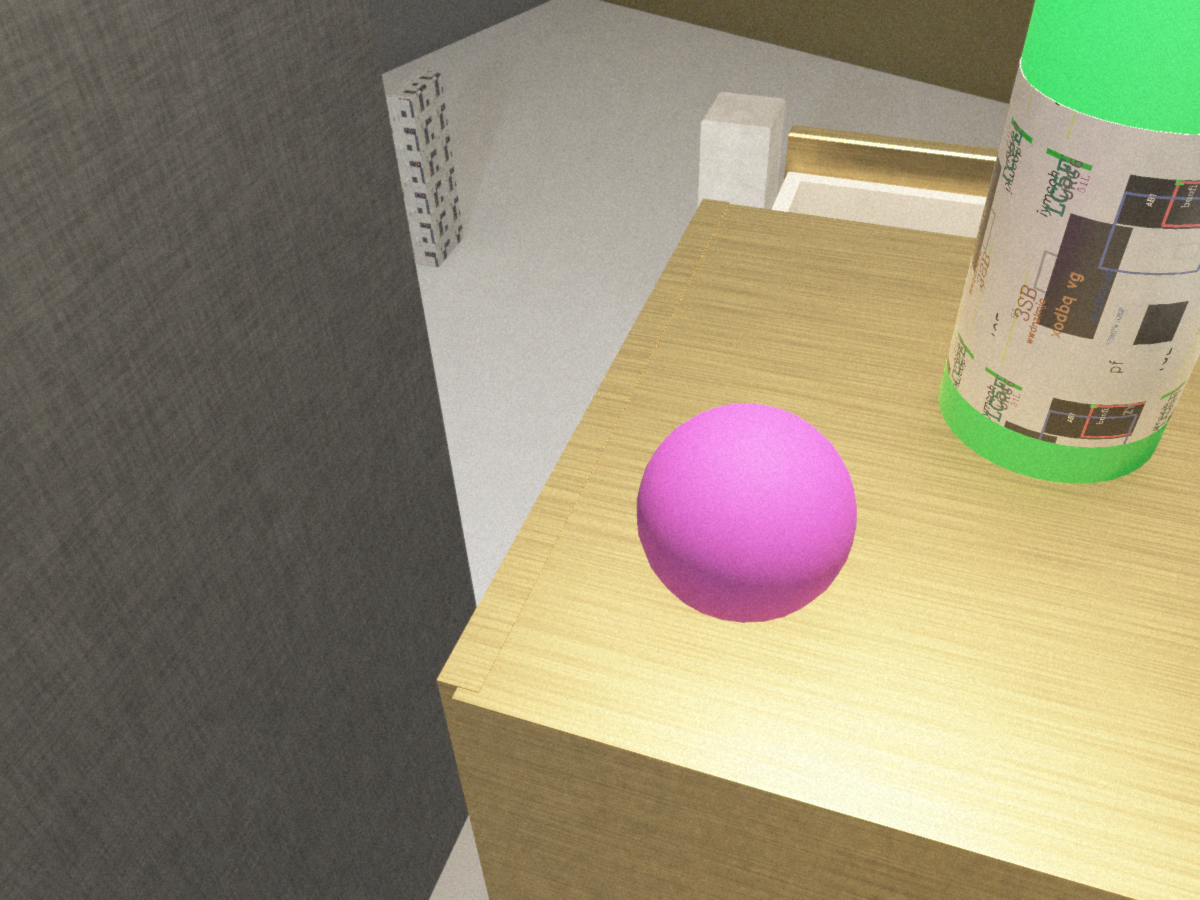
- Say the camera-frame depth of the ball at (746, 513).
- 23.7 cm.
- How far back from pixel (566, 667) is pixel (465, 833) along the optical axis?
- 128.6 cm.
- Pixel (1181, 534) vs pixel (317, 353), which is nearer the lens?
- Pixel (1181, 534).
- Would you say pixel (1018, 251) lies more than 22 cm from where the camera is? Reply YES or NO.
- YES.
